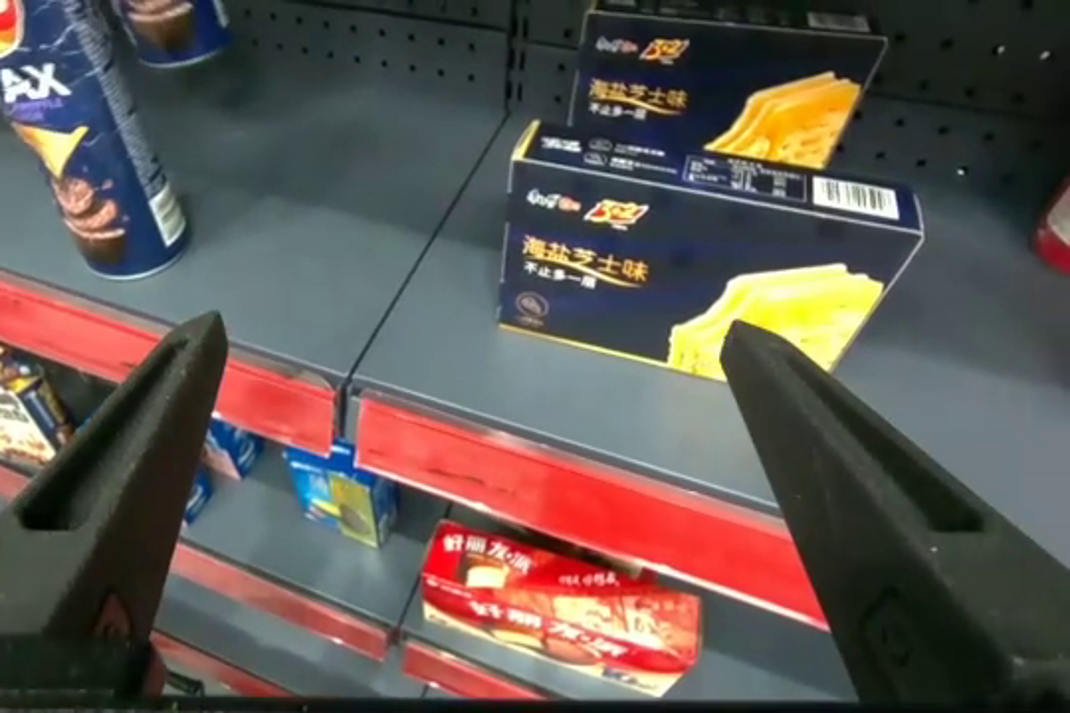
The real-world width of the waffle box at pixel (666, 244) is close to 0.112 metres.
